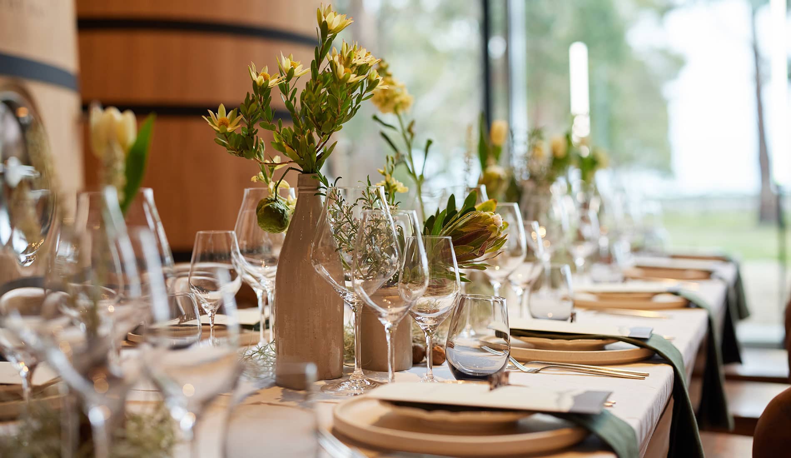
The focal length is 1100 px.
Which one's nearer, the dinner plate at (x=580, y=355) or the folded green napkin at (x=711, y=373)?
The dinner plate is nearer the lens.
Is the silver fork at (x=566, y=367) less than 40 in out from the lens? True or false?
False
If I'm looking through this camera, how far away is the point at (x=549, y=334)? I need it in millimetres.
About 1491 mm.
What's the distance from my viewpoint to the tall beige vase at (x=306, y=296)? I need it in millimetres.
The tall beige vase at (x=306, y=296) sits about 1321 mm away.
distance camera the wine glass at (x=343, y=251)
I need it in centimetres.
131.0 cm, roughly.
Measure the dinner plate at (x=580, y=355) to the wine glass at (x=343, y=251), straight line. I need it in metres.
Somewhere around 0.341 m.
